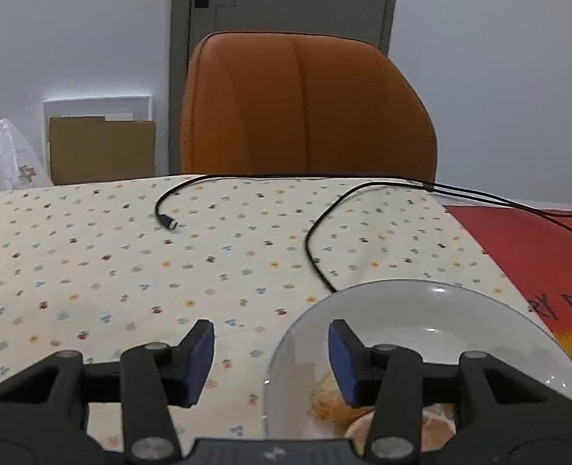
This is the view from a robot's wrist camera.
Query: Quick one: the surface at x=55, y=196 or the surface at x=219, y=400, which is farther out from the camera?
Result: the surface at x=55, y=196
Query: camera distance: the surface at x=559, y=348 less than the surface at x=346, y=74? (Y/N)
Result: Y
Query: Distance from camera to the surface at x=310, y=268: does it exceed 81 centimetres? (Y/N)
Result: N
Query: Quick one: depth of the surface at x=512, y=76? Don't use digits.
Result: ninety-one centimetres
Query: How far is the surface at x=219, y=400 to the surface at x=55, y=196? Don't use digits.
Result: thirty centimetres
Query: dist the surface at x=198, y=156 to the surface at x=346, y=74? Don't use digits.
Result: thirty-one centimetres
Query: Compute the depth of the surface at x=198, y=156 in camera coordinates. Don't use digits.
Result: forty-seven centimetres
